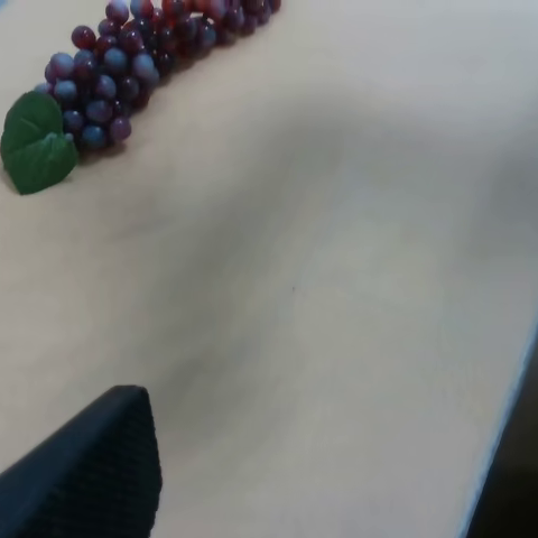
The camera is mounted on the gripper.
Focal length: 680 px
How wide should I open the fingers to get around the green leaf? ~4.8 centimeters.
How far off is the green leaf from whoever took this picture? ~49.7 centimeters.
